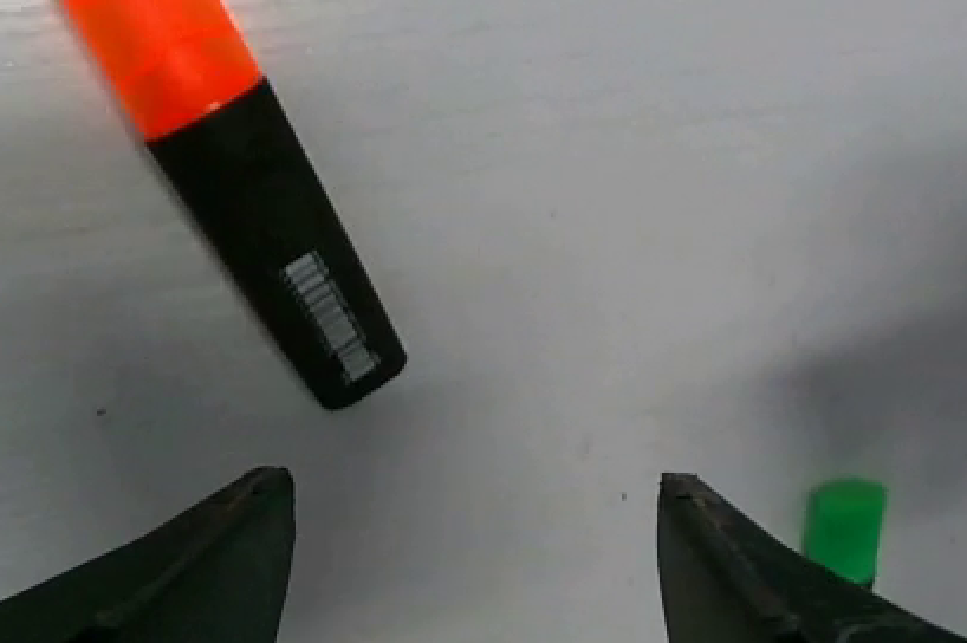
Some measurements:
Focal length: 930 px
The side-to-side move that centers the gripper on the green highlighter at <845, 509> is 11.8 cm to the right.
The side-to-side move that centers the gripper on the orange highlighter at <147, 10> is 6.2 cm to the left.
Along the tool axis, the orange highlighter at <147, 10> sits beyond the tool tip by 8.1 cm.
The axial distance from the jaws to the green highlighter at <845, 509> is 8.3 cm.
